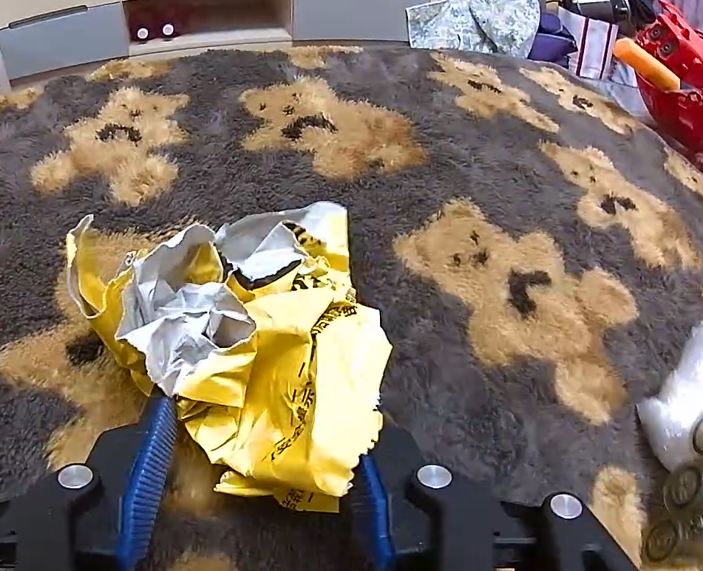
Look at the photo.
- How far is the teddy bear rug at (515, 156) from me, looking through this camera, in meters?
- Its depth is about 0.275 meters.
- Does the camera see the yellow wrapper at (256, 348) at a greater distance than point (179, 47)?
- no
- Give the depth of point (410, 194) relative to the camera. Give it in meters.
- Around 0.230 meters.
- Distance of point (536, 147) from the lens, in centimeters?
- 28.9 centimeters.
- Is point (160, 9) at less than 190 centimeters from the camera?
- yes
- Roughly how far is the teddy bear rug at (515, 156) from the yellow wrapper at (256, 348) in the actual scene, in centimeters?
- Roughly 23.7 centimeters in a straight line.
